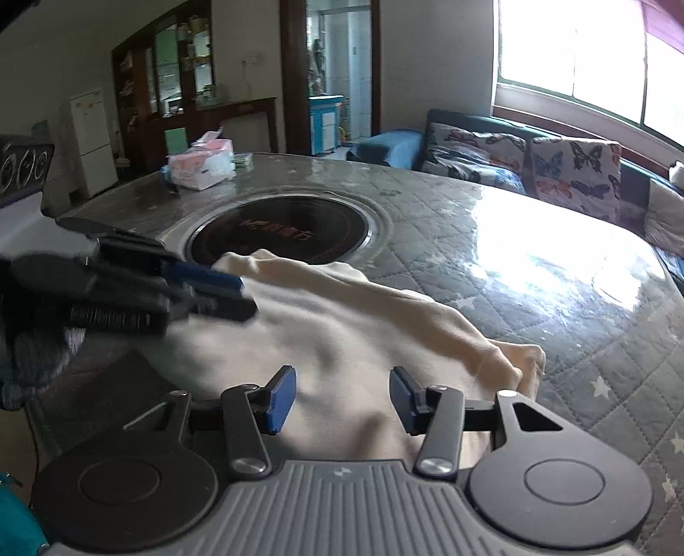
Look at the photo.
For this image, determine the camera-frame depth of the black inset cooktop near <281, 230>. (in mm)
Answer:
Maybe 388 mm.
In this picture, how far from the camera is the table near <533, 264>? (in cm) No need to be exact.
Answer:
Close to 31 cm.
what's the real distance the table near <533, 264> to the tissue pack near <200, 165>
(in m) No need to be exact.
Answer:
About 0.56 m, straight-line.
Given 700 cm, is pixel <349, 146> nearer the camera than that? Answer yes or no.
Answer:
yes
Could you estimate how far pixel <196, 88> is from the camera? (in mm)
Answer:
Roughly 2475 mm.
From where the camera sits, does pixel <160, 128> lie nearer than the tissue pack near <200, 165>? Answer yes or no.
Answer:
no
